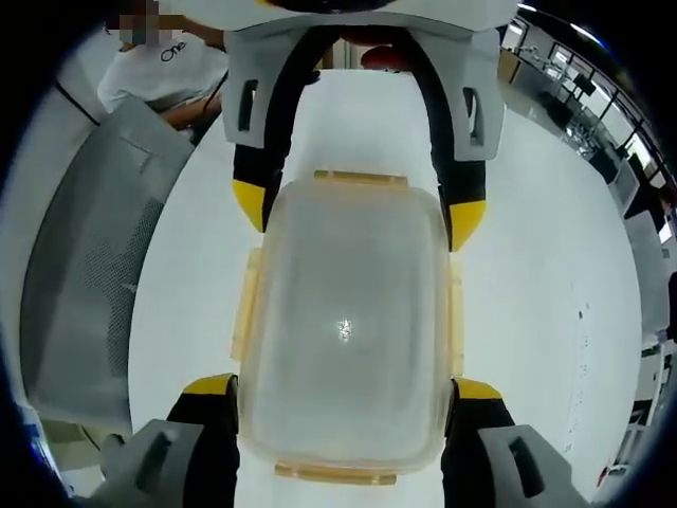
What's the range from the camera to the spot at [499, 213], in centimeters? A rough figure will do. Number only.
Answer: 21
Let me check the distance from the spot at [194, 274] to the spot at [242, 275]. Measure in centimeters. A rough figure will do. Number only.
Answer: 6
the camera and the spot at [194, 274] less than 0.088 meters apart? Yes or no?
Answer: No.
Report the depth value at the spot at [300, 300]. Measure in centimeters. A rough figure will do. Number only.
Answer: 13
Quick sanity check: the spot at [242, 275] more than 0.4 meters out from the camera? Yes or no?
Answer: No.
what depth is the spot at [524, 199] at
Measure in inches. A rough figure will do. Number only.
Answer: 9
